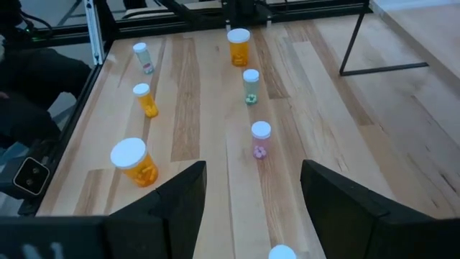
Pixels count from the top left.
the white cap located at (128, 153) span across ... 4.6 cm
the small medicine bottle located at (139, 47) compared to the white cap located at (128, 153), nearer ... the white cap
